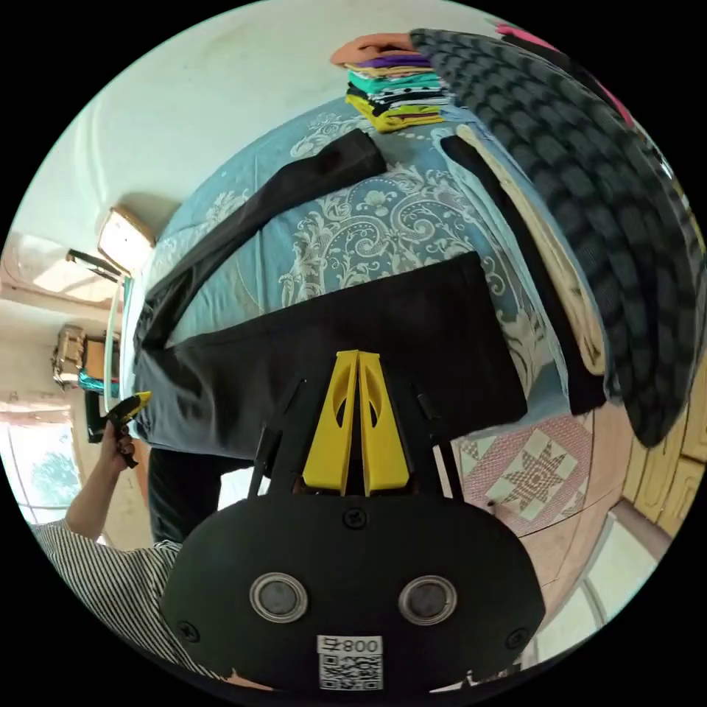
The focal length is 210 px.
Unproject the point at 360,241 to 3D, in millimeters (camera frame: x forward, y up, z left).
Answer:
(256, 163, -6)

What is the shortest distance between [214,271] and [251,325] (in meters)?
0.223

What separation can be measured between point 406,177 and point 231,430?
0.491m

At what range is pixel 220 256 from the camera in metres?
0.356

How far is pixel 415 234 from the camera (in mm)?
232

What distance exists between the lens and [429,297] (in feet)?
0.688

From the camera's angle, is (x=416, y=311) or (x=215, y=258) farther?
(x=215, y=258)

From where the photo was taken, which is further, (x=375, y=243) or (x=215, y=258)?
(x=215, y=258)

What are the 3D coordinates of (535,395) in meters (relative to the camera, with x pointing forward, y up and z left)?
(0.174, -0.038, -0.196)

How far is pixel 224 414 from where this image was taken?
0.296m

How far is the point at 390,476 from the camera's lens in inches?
2.40

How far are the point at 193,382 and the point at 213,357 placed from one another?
89mm

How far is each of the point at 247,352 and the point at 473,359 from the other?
0.988 feet

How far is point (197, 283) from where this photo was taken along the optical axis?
0.381 metres

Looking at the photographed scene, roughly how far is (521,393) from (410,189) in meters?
0.305

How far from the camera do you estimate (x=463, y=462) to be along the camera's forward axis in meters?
0.669

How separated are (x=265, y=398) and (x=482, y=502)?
90.3 centimetres

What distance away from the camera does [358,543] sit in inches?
1.55

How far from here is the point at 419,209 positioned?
23.2 cm

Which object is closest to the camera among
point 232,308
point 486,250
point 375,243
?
point 486,250

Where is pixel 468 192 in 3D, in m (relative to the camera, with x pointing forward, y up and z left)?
(0.204, 0.233, -0.156)

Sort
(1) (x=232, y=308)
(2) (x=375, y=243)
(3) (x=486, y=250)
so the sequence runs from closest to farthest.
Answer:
1. (3) (x=486, y=250)
2. (2) (x=375, y=243)
3. (1) (x=232, y=308)

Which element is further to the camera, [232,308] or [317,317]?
[232,308]
